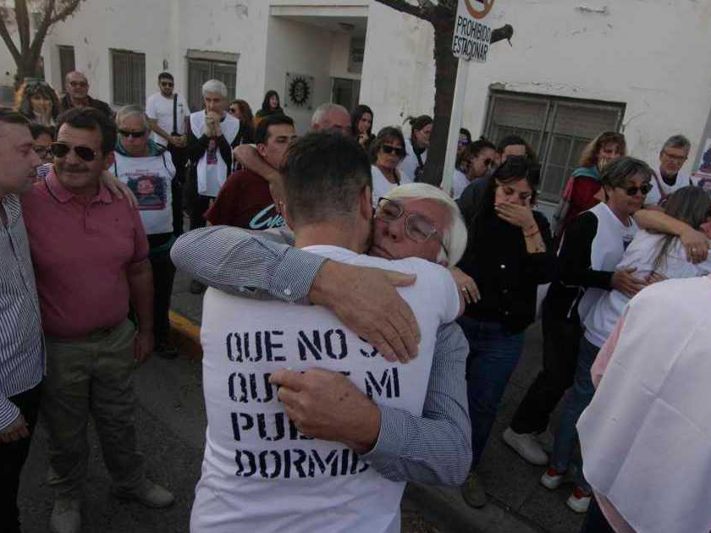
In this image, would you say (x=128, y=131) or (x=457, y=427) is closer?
(x=457, y=427)

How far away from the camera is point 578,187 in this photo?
4200 millimetres

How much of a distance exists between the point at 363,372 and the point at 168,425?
9.22 feet

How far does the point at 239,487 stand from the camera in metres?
1.20

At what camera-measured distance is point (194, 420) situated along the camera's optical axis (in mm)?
3572

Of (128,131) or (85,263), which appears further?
(128,131)

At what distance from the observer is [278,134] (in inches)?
128

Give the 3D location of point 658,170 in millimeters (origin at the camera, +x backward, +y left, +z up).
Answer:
(-5023, -3007, 955)

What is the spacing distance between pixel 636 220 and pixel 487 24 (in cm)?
165

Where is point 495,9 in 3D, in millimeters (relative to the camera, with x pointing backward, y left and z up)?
(-7638, -2092, 3829)

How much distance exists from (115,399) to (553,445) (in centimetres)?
257

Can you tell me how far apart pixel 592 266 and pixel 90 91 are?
53.0ft

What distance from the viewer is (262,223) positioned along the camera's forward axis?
9.91 feet

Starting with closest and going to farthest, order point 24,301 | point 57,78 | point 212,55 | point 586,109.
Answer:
point 24,301 → point 586,109 → point 212,55 → point 57,78

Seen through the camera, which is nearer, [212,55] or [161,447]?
[161,447]

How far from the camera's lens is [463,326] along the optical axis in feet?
9.13

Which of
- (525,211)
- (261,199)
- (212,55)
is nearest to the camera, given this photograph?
(525,211)

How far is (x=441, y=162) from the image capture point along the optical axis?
4.74m

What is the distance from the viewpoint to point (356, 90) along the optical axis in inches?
471

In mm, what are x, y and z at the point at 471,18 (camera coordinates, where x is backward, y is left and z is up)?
(-3257, -735, 1576)

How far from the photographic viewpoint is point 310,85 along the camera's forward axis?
1194 cm

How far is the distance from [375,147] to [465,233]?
7.73 feet

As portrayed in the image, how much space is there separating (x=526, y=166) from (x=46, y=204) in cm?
226
